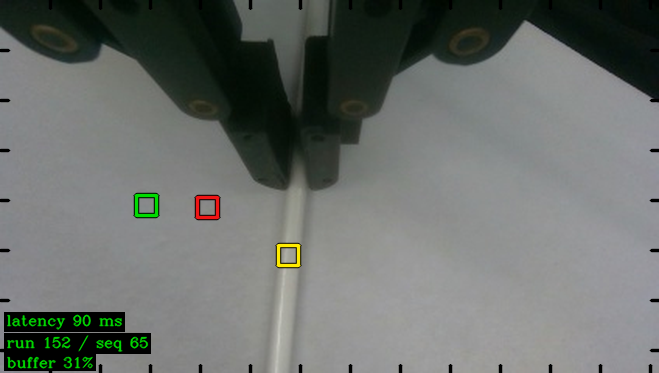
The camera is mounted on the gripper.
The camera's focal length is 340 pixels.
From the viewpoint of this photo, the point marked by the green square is 108 millimeters away.
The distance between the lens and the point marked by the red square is 109 millimeters.
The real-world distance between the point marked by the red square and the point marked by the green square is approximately 19 millimeters.
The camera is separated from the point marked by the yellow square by 108 millimeters.
